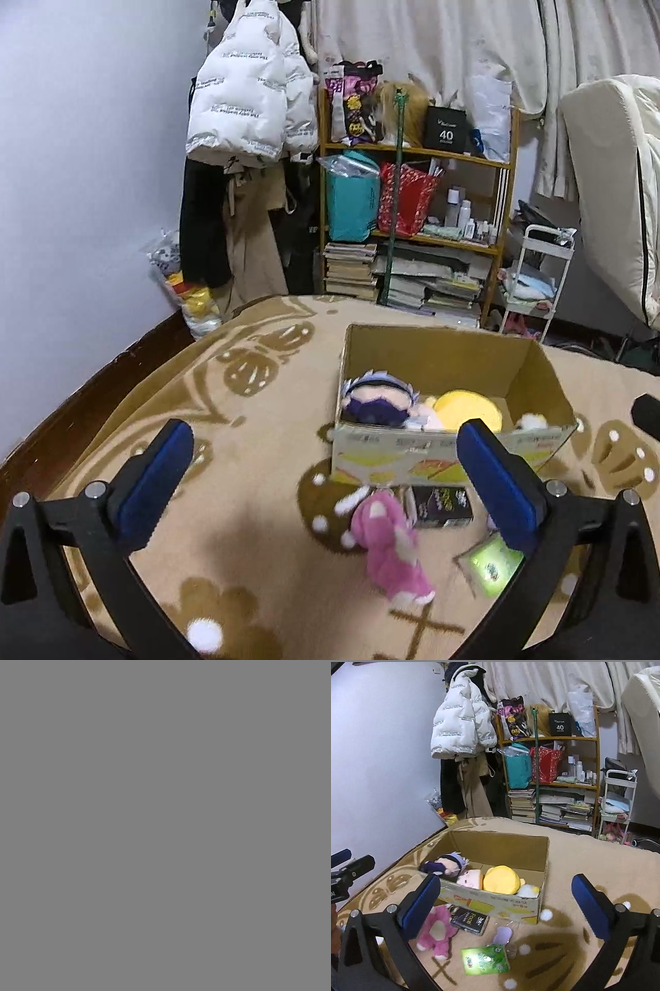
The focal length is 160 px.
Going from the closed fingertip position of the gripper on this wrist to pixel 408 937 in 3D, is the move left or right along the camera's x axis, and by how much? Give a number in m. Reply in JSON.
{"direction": "left", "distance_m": 0.056}

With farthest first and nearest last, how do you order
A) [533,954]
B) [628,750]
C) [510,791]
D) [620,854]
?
[510,791], [628,750], [620,854], [533,954]

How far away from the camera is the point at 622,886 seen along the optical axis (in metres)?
0.257

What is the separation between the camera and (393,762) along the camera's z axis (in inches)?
37.73

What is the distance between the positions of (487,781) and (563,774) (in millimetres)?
605

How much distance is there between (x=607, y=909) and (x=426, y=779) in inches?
55.65

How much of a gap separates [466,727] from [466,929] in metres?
0.978

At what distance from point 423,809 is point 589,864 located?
1.292 metres

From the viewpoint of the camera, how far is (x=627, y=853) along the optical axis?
34.5 cm

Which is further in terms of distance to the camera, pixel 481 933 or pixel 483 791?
pixel 483 791

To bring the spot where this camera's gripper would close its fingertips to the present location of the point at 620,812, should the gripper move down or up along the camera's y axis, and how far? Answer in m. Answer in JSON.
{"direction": "up", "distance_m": 0.129}

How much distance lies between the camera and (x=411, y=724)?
0.969 m

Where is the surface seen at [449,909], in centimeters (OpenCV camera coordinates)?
(-10.6, 18.6, 30.8)

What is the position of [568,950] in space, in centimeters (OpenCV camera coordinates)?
(12.5, 22.0, 18.8)

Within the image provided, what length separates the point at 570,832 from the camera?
1111mm

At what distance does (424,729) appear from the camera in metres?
1.074

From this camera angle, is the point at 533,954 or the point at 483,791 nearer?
the point at 533,954

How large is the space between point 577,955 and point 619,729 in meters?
1.262

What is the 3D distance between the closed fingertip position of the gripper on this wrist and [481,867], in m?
0.291

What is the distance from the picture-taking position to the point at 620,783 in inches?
24.24

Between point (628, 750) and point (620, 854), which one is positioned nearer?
point (620, 854)

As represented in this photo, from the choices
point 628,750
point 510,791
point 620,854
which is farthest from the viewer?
point 510,791

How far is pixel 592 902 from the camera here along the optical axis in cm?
6.8

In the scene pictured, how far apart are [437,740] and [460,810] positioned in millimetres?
604

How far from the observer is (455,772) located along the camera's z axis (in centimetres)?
110.9

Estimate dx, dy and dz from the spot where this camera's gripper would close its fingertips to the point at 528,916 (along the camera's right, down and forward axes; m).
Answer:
(0.045, 0.117, 0.107)

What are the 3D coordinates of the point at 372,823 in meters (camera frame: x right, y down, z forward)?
(-0.945, -0.032, 0.917)
